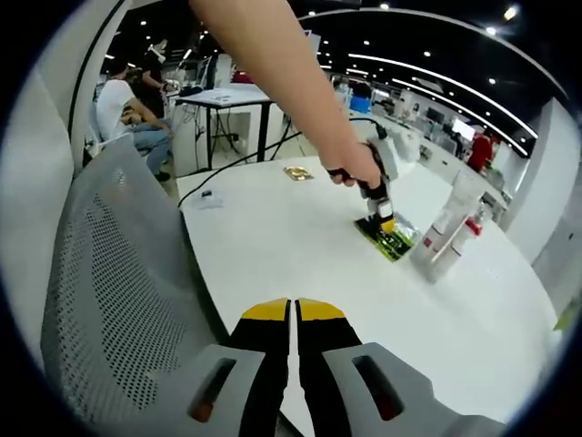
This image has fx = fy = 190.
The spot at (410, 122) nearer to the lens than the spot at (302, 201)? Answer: no
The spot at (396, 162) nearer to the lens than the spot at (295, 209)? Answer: yes
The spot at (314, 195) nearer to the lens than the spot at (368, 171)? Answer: no
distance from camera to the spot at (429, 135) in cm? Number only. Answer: 423.3
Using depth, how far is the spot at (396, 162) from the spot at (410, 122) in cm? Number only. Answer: 608.3
